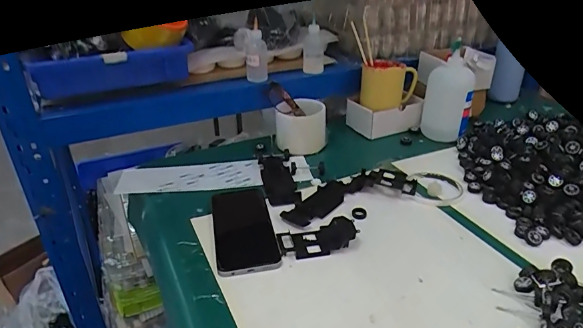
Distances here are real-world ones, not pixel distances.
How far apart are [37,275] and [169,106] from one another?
0.76 metres

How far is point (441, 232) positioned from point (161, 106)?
1.510 ft

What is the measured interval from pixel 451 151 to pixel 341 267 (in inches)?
14.31

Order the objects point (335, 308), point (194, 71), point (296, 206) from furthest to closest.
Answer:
point (194, 71) > point (296, 206) > point (335, 308)

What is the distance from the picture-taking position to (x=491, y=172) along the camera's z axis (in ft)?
2.03

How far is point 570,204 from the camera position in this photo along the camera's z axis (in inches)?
20.89

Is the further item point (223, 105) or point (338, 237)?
point (223, 105)

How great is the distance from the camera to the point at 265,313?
40.8cm

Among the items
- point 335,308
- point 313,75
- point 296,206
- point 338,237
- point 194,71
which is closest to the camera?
point 335,308

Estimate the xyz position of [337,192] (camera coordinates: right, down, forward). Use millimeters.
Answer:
(67, 41, 604)

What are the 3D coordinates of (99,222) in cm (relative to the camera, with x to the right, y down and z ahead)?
(-47.4, 14.4, 102.3)

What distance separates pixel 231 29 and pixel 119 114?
301 mm

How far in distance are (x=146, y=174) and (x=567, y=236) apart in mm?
614

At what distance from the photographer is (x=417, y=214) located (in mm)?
559

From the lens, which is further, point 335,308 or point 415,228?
point 415,228

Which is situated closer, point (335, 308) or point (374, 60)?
point (335, 308)

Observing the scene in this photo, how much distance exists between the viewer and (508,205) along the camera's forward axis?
22.45 inches

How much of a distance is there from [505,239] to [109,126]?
597 millimetres

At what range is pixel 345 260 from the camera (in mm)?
483

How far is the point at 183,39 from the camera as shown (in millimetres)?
652

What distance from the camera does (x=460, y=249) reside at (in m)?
0.50

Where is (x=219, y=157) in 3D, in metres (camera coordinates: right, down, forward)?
(-0.121, -0.011, 0.695)

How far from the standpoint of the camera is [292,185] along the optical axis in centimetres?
63.0
